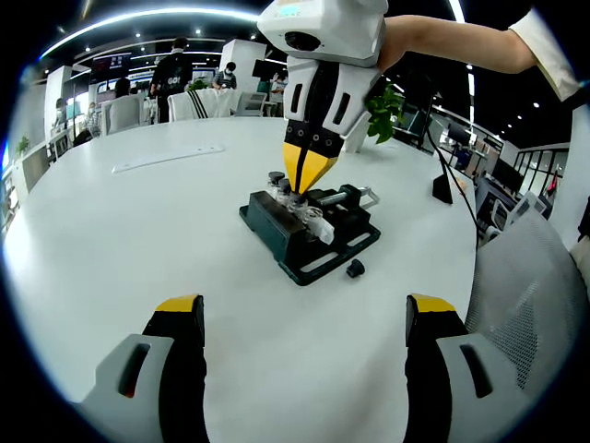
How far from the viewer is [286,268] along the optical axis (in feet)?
0.62

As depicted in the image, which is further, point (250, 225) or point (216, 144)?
point (216, 144)

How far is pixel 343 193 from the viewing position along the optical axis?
27.3cm

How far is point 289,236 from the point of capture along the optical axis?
177 mm

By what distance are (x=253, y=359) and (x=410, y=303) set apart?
0.381ft

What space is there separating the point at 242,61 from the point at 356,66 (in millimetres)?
5059

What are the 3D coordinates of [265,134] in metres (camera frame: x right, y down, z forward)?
(-0.135, -0.303, 0.693)

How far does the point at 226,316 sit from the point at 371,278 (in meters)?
0.16

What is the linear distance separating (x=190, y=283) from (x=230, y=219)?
0.360 ft

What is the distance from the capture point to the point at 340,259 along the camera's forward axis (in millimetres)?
213

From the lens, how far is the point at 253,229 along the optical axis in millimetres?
230

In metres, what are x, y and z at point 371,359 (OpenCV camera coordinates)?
(0.059, 0.121, 0.121)

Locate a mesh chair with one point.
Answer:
[530, 305]

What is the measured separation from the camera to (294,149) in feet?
0.58

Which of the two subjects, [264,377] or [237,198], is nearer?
[264,377]

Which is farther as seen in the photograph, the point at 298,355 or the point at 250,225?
the point at 250,225

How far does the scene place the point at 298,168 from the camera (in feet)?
0.61

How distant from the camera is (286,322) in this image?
0.475ft
